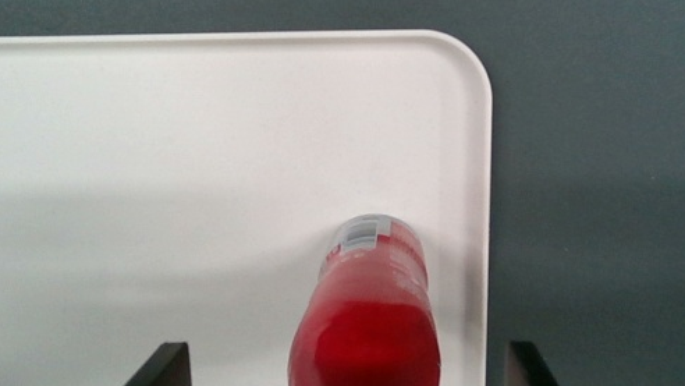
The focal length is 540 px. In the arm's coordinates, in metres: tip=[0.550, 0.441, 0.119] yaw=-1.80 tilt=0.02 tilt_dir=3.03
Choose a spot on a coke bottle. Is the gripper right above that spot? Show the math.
Coke bottle: at (366, 333)
Going straight down, the gripper lands at: (343, 352)
Error right in the picture ≈ 0.008 m
Error up in the picture ≈ 0.007 m
Picture right, in the arm's axes = (cos(yaw), sin(yaw)) = (cos(-1.80), sin(-1.80)) = (-0.227, -0.974)
Picture up, in the arm's axes = (-sin(yaw), cos(yaw)) = (0.974, -0.227)
Move = error right × picture right + error up × picture up = 0.008 × (-0.227, -0.974) + 0.007 × (0.974, -0.227) = (0.005, -0.009) m
Target = tip + move = (0.550, 0.441) + (0.005, -0.009) = (0.555, 0.432) m
Length of the move = √(0.005² + (-0.009)²) = 0.010 m
Lined up (within 0.02 m)? 0.010 < 0.02, so yes
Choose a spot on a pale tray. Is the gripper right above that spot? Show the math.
Pale tray: at (134, 152)
Going straight down, the gripper lands at: (343, 352)
Error right in the picture ≈ -0.117 m
Error up in the picture ≈ 0.044 m
Picture right, in the arm's axes = (cos(yaw), sin(yaw)) = (cos(-1.80), sin(-1.80)) = (-0.227, -0.974)
Picture up, in the arm's axes = (-sin(yaw), cos(yaw)) = (0.974, -0.227)
Move = error right × picture right + error up × picture up = -0.117 × (-0.227, -0.974) + 0.044 × (0.974, -0.227) = (0.069, 0.104) m
Target = tip + move = (0.550, 0.441) + (0.069, 0.104) = (0.619, 0.545) m
Length of the move = √(0.069² + 0.104²) = 0.125 m
Lined up (within 0.02 m)? 0.125 ≥ 0.02, so no
